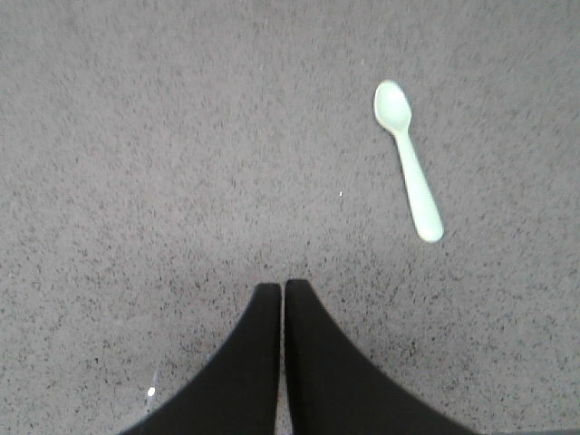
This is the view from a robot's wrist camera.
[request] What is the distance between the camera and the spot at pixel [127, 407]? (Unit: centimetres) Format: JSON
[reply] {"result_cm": 32.9}
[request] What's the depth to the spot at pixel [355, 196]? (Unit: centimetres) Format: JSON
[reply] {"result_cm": 39.2}
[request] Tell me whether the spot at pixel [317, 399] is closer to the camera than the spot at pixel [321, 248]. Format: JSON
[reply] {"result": true}
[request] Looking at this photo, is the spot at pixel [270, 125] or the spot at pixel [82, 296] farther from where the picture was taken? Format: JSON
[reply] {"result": "spot at pixel [270, 125]"}
